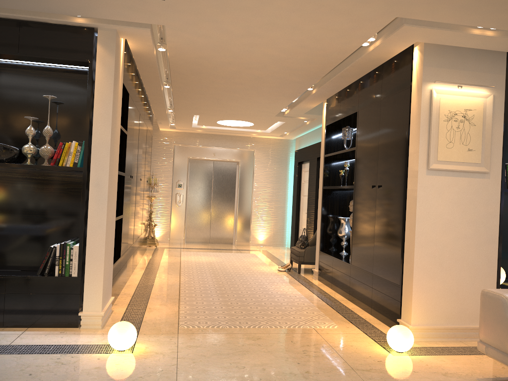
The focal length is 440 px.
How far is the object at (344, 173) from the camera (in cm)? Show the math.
Edge pixels: (345, 161), (342, 185)
Physical span ≈ 35.3 cm
Span in the image = √((345 - 342)² + (185 - 161)²) = 24 px
Distance from the camera = focal length × physical span / span in the image = 440 × 35.3 / 24 = 647.2 cm
